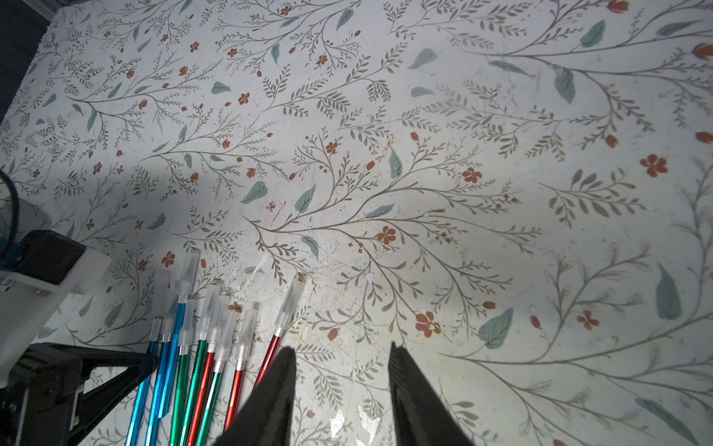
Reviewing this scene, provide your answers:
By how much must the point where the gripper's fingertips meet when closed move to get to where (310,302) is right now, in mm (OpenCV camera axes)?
(-32, 21, 135)

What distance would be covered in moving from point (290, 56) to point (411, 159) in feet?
0.67

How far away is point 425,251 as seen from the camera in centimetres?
21.6

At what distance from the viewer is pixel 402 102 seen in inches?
10.24

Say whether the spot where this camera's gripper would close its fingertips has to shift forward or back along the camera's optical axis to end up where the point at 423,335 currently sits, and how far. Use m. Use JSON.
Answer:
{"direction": "forward", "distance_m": 0.105}

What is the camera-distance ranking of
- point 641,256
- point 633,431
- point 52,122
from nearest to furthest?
point 633,431 < point 641,256 < point 52,122

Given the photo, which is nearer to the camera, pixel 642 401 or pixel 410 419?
pixel 410 419

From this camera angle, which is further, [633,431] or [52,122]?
[52,122]

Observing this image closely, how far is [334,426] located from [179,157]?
0.33 meters

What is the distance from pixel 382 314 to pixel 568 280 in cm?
14.2

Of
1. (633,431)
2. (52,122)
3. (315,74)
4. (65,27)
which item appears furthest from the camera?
(65,27)

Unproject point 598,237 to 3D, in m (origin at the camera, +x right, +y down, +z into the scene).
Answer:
(0.192, 0.013, 0.189)

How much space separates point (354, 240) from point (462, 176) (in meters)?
0.11

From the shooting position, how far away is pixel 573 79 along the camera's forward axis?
0.731 ft

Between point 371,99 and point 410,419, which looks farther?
point 371,99

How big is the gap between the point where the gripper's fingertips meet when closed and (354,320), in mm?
125

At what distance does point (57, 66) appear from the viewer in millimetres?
451

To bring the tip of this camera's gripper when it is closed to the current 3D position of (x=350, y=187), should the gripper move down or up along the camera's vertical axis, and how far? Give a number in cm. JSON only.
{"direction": "up", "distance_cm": 8.0}

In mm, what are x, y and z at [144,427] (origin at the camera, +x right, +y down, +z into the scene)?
(-191, 187, 239)

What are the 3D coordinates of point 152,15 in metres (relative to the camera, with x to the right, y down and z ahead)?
(-0.323, -0.318, 0.419)

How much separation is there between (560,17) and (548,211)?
0.608 ft

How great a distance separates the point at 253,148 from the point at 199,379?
0.23 metres

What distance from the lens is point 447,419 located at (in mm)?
61

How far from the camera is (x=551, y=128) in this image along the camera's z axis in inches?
8.55

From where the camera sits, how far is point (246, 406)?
6.6 centimetres

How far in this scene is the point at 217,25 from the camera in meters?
0.37

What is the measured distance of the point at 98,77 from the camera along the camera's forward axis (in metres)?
0.41
